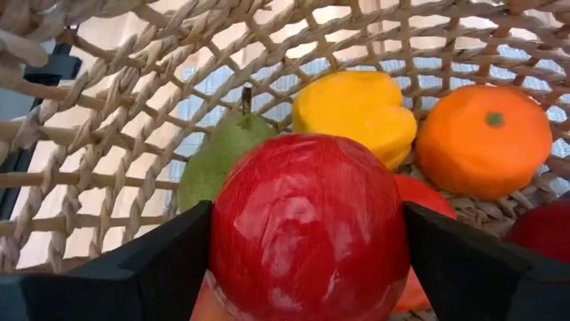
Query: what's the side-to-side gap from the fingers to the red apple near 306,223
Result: 4 millimetres left
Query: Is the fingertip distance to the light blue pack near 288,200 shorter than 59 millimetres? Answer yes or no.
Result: I don't see any light blue pack in this image.
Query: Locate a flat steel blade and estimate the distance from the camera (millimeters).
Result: I can't answer that: there isn't a flat steel blade in the photo.
